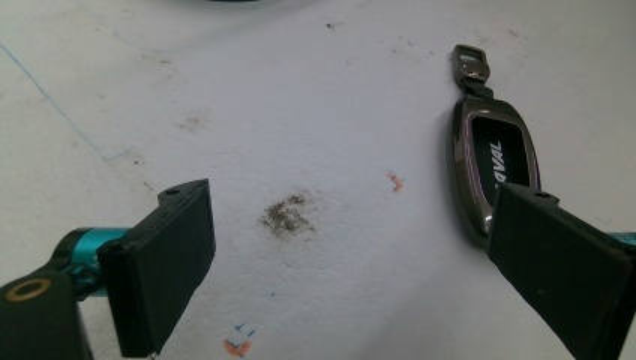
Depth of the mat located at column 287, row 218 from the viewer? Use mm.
146
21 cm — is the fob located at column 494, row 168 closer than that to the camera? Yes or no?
Yes
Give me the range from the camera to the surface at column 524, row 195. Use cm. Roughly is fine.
9
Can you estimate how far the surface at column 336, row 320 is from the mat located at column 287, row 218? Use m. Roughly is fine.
0.05
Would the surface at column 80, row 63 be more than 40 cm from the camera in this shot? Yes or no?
No
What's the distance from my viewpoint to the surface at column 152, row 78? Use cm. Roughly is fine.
19
